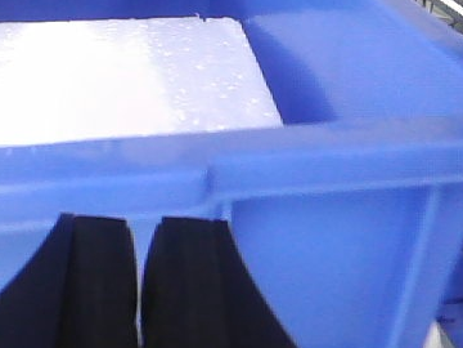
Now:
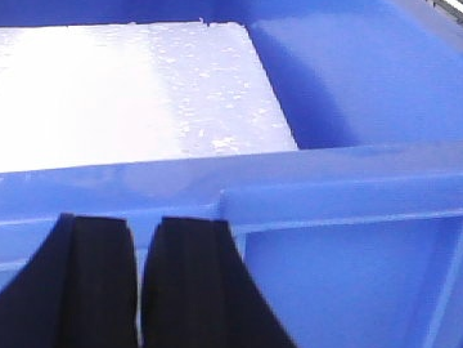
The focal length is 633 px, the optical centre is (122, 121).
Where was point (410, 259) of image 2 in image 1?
[385, 228]
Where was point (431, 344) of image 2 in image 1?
[406, 308]
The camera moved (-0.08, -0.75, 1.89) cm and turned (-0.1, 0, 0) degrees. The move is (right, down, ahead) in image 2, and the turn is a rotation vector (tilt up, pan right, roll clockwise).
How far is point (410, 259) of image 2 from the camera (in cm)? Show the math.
Match in image 1: (385, 228)
Lens distortion: small
Corrected for the turn = (385, 228) rotated by (0.1, 0, 0) degrees = (385, 227)
Parallax in y = 227 - 259 = -32 px
Pixels from centre = 227 - 121 = 106 px
Depth = (focal length × move down - pixels from centre × move ahead) / parallax = (633 × (-0.75) - 106 × 1.89) / (-32) = (-474.75 - 200.34) / (-32) = -675.09 / (-32) = 21.1 cm
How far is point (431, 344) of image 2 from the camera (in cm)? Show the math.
Match in image 1: (406, 308)
Lens distortion: small
Corrected for the turn = (406, 308) rotated by (0.1, 0, 0) degrees = (406, 307)
Parallax in y = 307 - 344 = -37 px
Pixels from centre = 307 - 121 = 186 px
Depth = (focal length × move down - pixels from centre × move ahead) / parallax = (633 × (-0.75) - 186 × 1.89) / (-37) = (-474.75 - 351.54) / (-37) = -826.29 / (-37) = 22.3 cm
